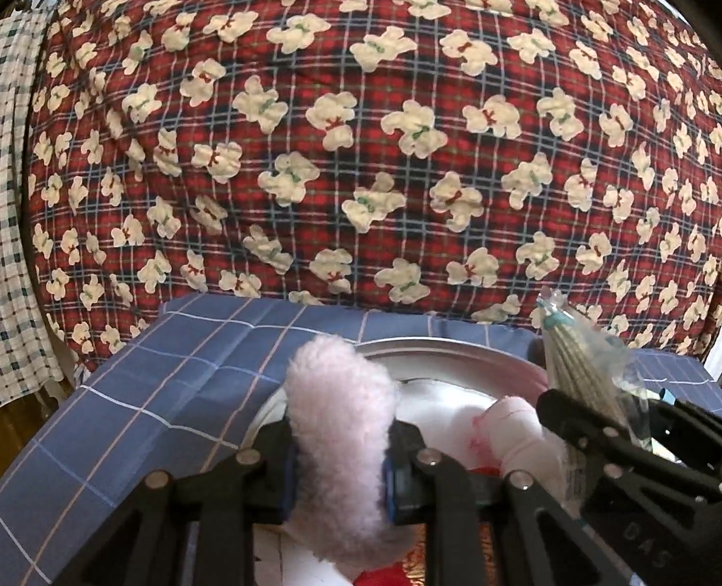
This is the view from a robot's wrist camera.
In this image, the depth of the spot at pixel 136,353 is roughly 28.6 cm.
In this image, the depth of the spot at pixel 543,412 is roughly 12.0 cm.
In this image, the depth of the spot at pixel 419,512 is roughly 6.2 cm.
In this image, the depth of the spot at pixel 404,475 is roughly 7.0 cm.
